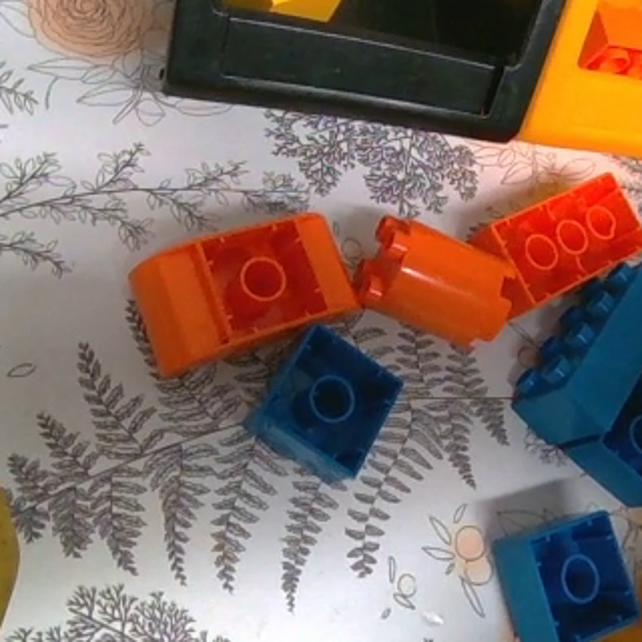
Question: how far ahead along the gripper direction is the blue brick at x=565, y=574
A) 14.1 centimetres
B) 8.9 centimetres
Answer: B) 8.9 centimetres

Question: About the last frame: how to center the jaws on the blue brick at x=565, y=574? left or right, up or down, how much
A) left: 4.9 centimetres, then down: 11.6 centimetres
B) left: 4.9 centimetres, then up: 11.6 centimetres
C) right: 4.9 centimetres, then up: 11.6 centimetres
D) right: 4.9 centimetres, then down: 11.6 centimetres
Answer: D) right: 4.9 centimetres, then down: 11.6 centimetres

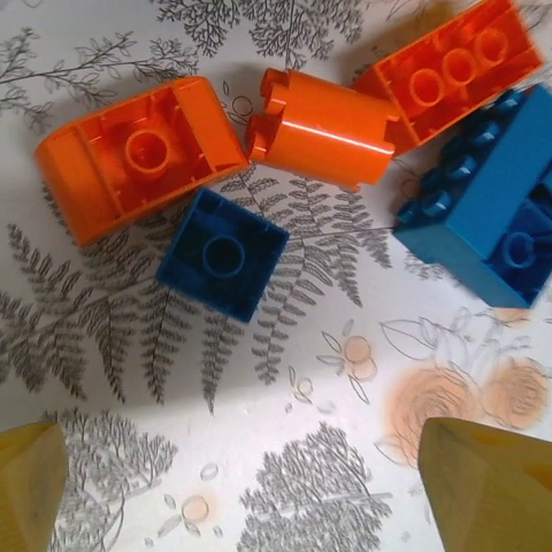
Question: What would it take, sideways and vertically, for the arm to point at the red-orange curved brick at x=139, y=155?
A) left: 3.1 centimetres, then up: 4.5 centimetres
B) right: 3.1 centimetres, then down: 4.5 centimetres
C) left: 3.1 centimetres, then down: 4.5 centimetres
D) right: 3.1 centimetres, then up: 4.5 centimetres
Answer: A) left: 3.1 centimetres, then up: 4.5 centimetres

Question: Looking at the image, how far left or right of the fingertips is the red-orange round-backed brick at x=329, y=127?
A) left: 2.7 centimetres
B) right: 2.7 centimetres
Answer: B) right: 2.7 centimetres

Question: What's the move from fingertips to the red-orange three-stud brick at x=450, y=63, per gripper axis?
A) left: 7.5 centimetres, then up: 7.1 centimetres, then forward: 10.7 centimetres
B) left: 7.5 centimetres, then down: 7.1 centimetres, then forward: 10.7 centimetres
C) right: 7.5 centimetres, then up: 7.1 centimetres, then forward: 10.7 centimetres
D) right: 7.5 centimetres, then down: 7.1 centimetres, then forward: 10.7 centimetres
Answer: C) right: 7.5 centimetres, then up: 7.1 centimetres, then forward: 10.7 centimetres

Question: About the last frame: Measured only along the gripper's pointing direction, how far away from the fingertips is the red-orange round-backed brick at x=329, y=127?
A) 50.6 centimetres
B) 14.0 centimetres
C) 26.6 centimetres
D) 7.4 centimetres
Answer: D) 7.4 centimetres

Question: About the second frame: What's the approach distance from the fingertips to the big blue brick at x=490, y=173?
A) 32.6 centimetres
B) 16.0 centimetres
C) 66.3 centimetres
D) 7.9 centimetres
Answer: D) 7.9 centimetres

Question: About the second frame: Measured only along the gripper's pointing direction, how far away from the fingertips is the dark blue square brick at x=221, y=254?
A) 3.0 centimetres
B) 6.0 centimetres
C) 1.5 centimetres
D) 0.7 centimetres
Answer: B) 6.0 centimetres

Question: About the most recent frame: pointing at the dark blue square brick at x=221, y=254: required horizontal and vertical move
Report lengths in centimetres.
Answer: left: 0.6 centimetres, then up: 1.7 centimetres

